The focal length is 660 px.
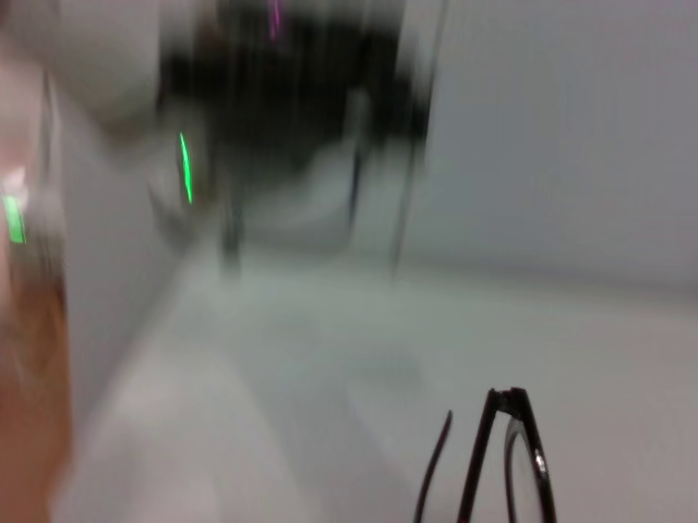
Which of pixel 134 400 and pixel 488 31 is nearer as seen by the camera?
pixel 134 400

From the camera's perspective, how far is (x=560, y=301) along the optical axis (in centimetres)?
73.7

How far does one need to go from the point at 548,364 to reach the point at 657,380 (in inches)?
3.97

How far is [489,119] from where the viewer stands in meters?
0.711

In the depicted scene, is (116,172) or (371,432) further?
(116,172)

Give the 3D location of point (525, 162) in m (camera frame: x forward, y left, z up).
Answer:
(0.727, -0.185, 0.110)

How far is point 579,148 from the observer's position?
72.1 cm

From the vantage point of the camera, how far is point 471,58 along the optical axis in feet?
2.267

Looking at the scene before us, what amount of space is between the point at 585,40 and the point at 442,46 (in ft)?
0.477

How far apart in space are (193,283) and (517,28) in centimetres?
41.7

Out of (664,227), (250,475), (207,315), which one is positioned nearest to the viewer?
(250,475)

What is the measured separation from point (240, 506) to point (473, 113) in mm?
487

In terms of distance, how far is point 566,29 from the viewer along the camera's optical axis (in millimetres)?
680

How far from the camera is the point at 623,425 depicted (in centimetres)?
51.5

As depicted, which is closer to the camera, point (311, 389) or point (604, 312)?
point (311, 389)

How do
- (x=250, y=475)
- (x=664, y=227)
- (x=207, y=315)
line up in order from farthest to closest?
(x=664, y=227), (x=207, y=315), (x=250, y=475)

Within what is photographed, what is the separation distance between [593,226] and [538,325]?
0.159m

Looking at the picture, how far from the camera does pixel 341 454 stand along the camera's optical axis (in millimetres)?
429

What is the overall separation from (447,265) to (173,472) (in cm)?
44.4

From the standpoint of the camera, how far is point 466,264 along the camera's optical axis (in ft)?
2.514

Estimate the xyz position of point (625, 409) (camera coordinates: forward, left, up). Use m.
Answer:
(0.539, -0.218, -0.118)

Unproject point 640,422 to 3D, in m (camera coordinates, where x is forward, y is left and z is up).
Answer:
(0.523, -0.223, -0.125)

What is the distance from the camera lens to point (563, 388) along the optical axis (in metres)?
0.557
